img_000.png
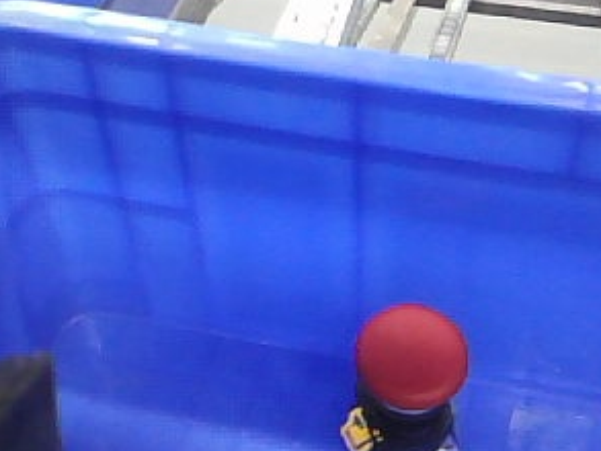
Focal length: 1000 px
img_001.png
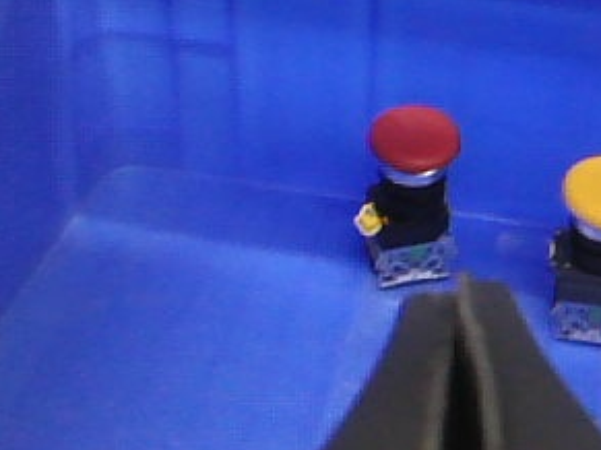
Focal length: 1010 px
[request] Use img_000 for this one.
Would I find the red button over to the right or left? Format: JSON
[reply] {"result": "right"}
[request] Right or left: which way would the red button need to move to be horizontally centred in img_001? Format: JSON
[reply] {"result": "left"}
